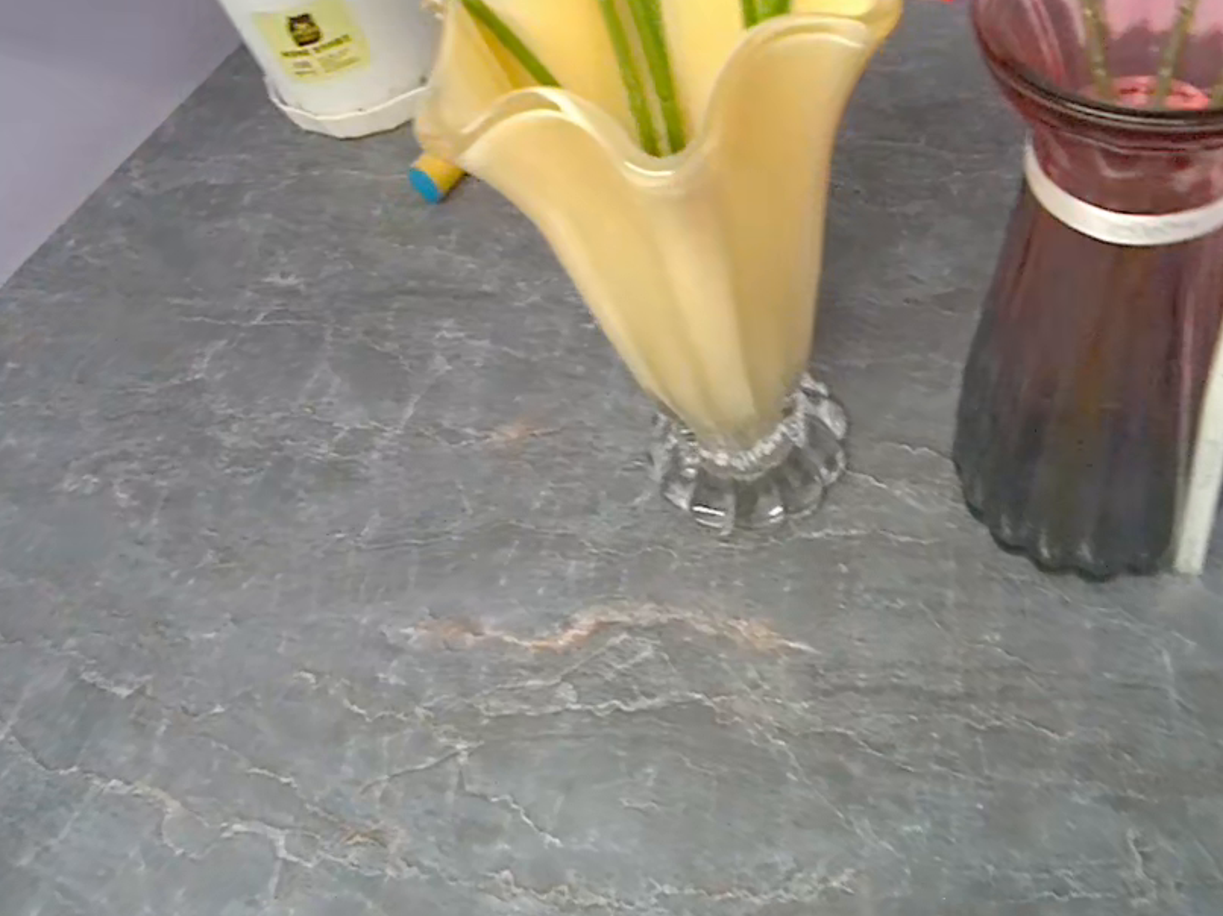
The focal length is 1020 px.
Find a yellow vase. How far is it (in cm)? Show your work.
Location: (683, 238)
Endpoints: (434, 155), (824, 204)
Span in pixels = √((824 - 434)² + (204 - 155)²) = 393 px
True span ≈ 12.6 cm
Distance = focal length · true span / span in pixels = 1020 · 12.6 / 393 = 32.7 cm
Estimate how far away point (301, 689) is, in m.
0.455
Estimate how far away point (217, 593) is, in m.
0.495
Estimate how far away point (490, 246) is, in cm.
59.8
